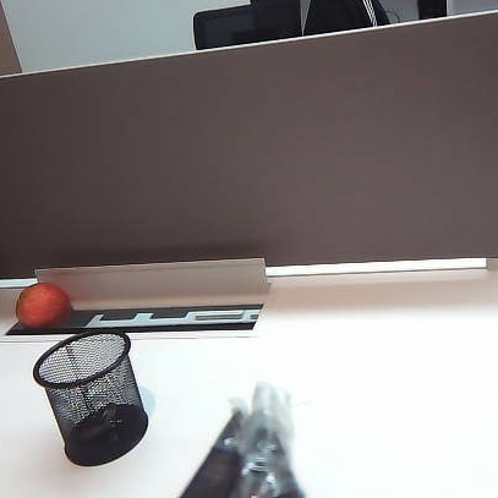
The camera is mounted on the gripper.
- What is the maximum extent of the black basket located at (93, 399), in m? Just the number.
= 0.127
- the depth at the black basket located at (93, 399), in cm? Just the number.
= 52.4
